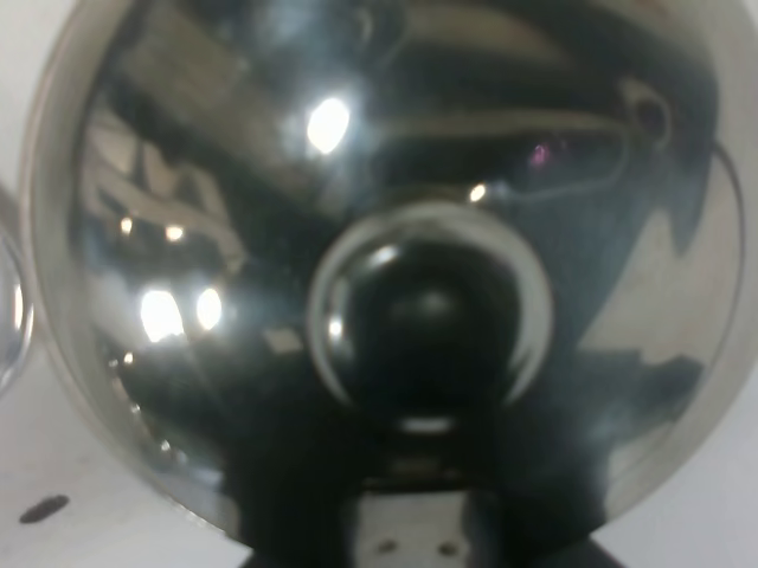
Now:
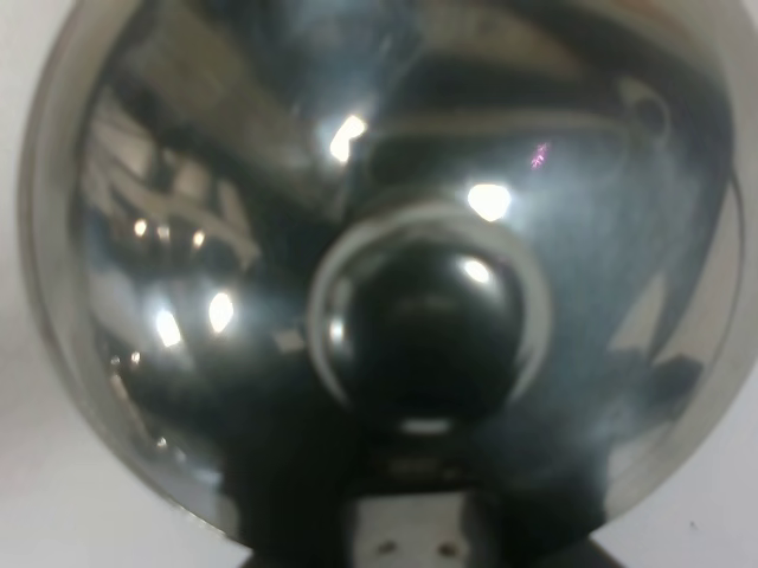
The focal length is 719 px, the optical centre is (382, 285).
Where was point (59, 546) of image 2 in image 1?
out of view
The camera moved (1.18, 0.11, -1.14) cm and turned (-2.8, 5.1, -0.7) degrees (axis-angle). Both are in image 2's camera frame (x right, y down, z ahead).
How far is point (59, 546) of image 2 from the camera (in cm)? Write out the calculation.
In image 1: out of view, so can't triangulate
Depth ≈ 28.5 cm
